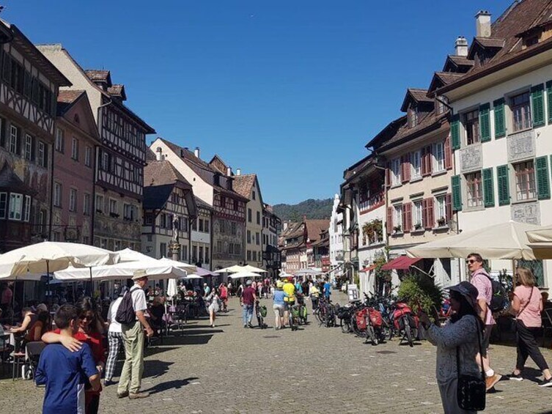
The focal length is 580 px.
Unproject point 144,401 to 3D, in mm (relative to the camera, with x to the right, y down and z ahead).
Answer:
(-1967, 2907, 8653)

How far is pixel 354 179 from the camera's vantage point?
42.9 metres

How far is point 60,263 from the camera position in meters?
12.5

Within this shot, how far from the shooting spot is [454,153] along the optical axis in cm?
2734

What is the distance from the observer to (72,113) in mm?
32111

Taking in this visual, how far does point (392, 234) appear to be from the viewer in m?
34.2

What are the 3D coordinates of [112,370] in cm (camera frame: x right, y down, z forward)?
(-286, 286, 1016)

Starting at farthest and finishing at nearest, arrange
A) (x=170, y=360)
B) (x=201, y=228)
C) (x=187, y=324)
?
(x=201, y=228)
(x=187, y=324)
(x=170, y=360)

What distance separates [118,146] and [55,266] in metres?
27.4

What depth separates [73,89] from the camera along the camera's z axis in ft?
119

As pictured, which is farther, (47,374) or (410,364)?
(410,364)

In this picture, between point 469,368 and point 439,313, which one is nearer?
point 469,368

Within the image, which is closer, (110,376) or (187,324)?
(110,376)

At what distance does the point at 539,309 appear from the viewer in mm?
9367

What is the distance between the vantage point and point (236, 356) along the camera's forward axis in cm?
1378

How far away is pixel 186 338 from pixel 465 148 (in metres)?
15.6

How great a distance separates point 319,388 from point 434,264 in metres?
21.4

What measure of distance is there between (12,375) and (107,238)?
26.3 m

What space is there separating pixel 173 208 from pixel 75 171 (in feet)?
58.8

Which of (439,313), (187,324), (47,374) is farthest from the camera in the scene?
(187,324)

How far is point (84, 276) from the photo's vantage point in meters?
17.6

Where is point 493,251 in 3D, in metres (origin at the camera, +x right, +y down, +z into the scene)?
(4.78, 0.98, 12.89)

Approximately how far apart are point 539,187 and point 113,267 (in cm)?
1599
